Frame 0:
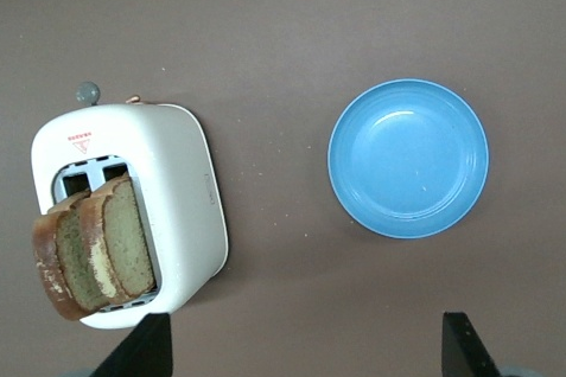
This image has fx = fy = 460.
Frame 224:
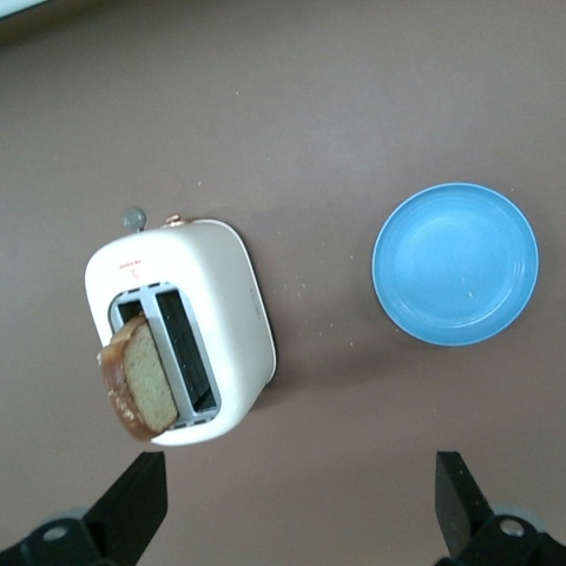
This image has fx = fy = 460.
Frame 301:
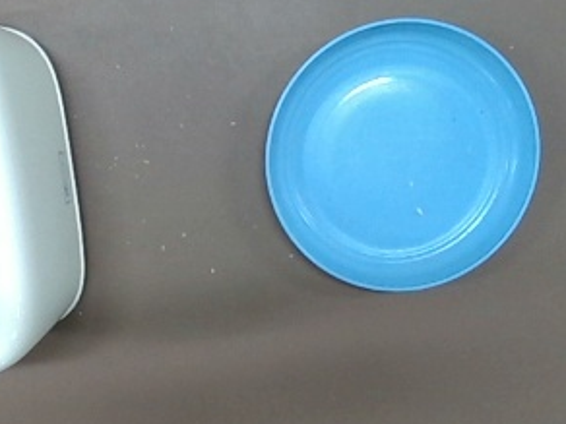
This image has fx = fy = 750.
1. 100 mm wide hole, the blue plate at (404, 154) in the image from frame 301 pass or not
no
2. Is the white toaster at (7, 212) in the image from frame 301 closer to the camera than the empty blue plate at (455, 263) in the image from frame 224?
yes
